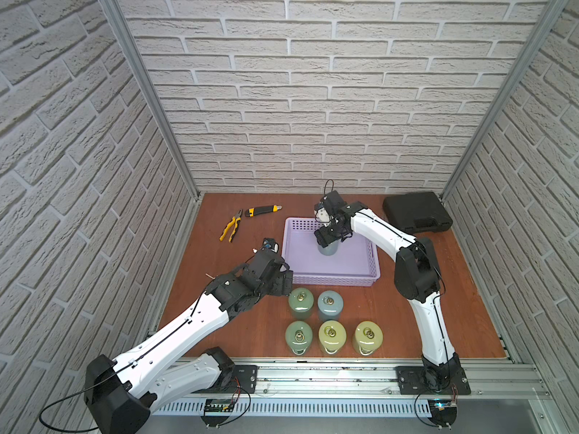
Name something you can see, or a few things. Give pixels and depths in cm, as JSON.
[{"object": "yellow black utility knife", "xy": [249, 212], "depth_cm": 113.8}, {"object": "lavender perforated plastic basket", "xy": [357, 260], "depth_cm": 100.6}, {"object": "aluminium base rail", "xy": [279, 391], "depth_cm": 74.7}, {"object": "black plastic tool case", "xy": [422, 212], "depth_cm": 110.0}, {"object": "yellow black pliers", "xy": [234, 221], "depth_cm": 110.4}]
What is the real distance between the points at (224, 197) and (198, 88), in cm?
47.7
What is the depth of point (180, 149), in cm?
106.3
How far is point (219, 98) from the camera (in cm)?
91.9
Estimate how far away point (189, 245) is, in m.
1.050
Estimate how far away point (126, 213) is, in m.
0.793
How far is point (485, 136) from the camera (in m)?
0.990
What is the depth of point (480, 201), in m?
1.019
